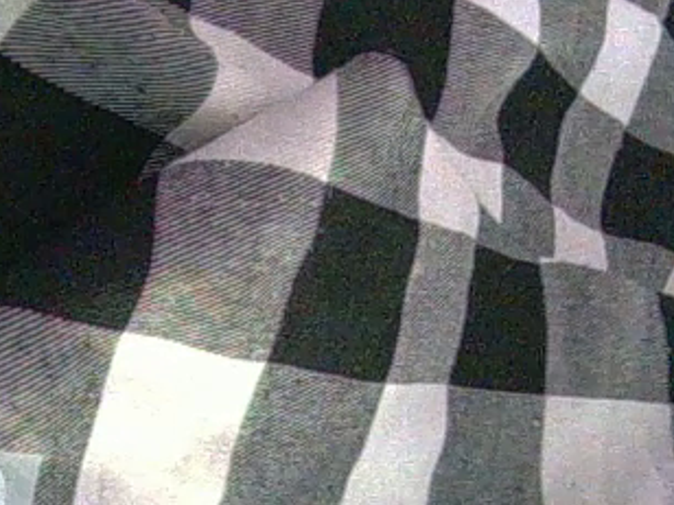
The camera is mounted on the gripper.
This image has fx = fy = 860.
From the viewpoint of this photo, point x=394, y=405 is 203 mm away.
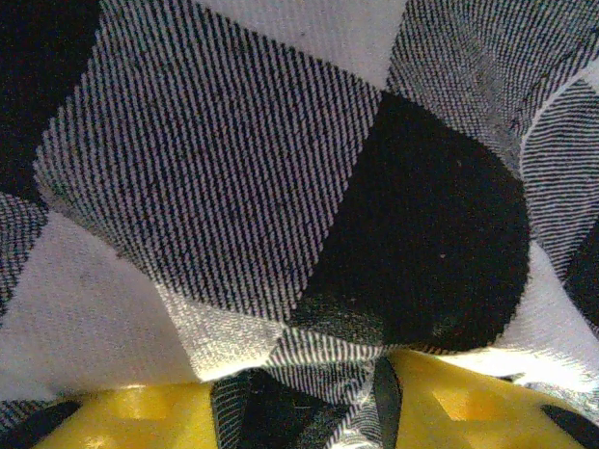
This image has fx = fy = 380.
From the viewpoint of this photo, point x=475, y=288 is 71 mm away.
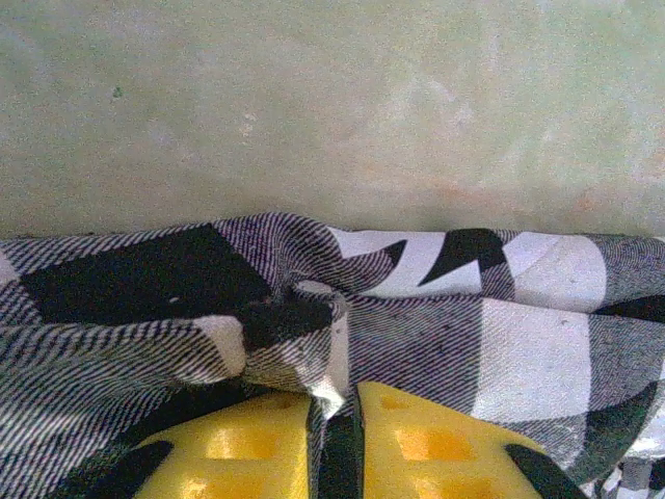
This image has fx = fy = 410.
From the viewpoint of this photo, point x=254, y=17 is 77 mm away.
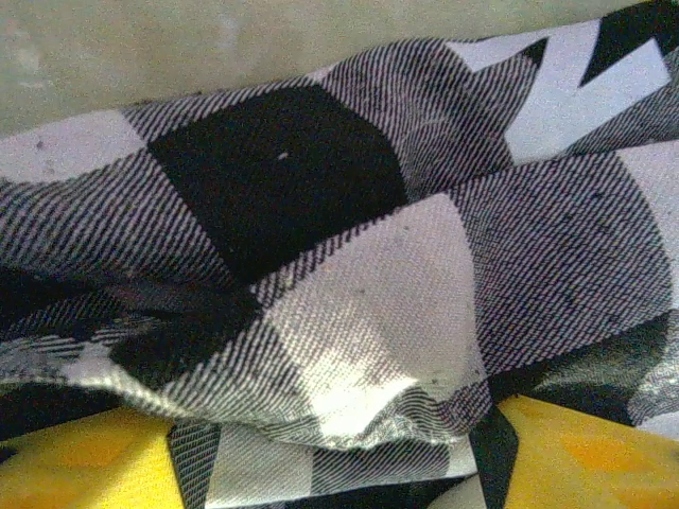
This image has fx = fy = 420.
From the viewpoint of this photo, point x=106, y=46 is 74 mm away.
